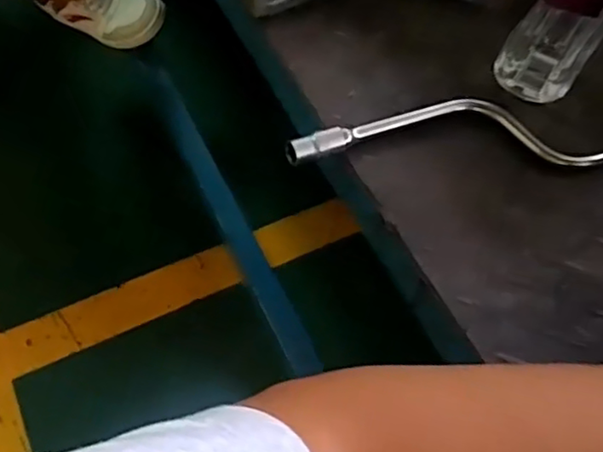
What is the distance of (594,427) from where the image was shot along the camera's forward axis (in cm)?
31.7

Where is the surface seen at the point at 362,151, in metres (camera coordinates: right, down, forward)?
(0.043, -0.055, 0.473)

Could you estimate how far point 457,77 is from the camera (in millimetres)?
529

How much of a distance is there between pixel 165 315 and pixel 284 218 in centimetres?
28.5

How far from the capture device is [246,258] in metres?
0.932

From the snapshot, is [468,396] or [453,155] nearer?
[468,396]

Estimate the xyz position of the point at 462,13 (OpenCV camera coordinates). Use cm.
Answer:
(13.5, -18.4, 56.0)

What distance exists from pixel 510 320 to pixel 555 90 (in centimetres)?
20.2

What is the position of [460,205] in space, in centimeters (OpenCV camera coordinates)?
(10.9, -1.5, 46.2)

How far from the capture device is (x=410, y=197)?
0.457 m

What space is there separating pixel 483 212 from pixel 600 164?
0.366 feet

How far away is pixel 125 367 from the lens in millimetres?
1147

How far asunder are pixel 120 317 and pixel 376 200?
2.563 feet

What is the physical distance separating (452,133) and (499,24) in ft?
0.448

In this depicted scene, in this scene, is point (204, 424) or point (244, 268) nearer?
point (204, 424)

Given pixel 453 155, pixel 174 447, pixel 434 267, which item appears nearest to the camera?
pixel 174 447

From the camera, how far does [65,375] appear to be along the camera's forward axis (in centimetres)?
107.1

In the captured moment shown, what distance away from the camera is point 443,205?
45.9cm

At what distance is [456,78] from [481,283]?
18.4 centimetres

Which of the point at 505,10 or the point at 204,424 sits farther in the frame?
the point at 505,10

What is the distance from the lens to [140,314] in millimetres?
1125

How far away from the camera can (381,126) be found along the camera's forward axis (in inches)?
18.56

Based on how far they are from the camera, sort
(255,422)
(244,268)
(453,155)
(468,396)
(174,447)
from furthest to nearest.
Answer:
1. (244,268)
2. (453,155)
3. (468,396)
4. (255,422)
5. (174,447)
